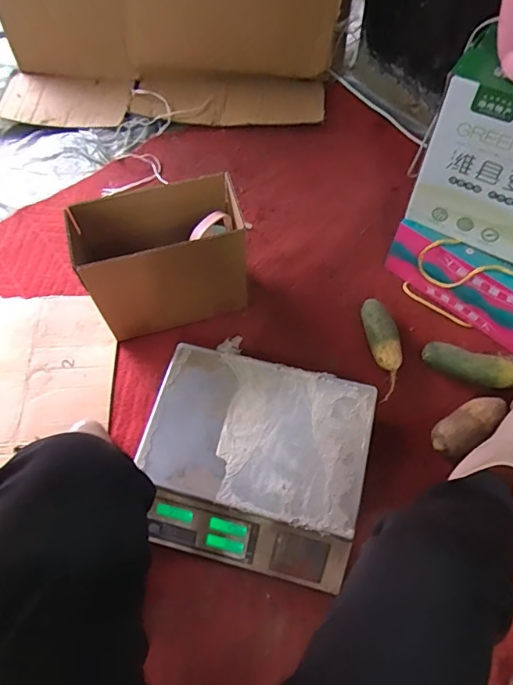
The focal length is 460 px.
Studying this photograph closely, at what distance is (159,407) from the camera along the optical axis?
0.723 metres

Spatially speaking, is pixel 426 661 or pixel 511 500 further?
pixel 511 500

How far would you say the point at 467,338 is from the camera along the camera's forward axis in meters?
0.865

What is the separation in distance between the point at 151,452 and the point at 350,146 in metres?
0.857

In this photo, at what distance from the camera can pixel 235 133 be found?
1.152m

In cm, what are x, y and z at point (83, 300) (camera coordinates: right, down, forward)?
(-35.9, -8.7, 94.9)

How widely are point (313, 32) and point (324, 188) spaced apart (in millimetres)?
486

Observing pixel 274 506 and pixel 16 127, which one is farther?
pixel 16 127

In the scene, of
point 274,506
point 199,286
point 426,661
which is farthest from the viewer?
point 199,286

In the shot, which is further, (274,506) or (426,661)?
(274,506)

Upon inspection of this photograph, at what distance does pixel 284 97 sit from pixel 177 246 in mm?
672

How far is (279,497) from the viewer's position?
654 millimetres

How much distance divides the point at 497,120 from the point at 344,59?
0.775 meters

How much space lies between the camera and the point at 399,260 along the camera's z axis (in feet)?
2.988

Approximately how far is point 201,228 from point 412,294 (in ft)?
1.482

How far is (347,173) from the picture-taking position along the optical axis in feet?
3.512

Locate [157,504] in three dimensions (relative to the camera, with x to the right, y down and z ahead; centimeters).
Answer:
(-14.8, 24.1, 68.3)

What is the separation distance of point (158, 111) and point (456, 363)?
0.958 meters

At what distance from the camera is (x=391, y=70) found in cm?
113.3

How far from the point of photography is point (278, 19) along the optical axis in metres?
1.118

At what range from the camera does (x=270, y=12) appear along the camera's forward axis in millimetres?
1085

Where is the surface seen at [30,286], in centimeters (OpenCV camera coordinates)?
(-49.4, -12.3, 100.0)

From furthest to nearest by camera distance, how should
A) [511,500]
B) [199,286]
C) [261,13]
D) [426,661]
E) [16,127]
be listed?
[16,127] > [261,13] > [199,286] > [511,500] > [426,661]
